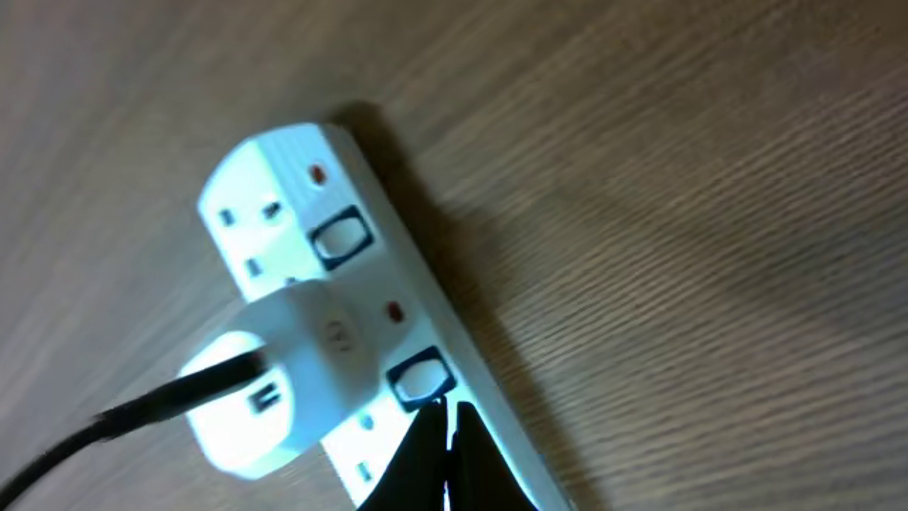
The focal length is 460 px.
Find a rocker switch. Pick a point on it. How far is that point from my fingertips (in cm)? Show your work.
Where the fingertips would meet: pixel (448, 423), depth ≈ 9.5 cm
Rocker switch: pixel (416, 376), depth ≈ 15.0 cm
Forward = object depth − fingertip depth = 15.0 − 9.5 = 5.5 cm
Right of the fingertips ≈ -1.1 cm
Down from the fingertips ≈ 0.5 cm
Total distance = √(forward² + right² + down²) = √(5.5² + (-1.1)² + 0.5²) = 5.6 cm
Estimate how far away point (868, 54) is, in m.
0.105
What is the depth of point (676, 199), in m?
0.128
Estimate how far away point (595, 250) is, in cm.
14.0
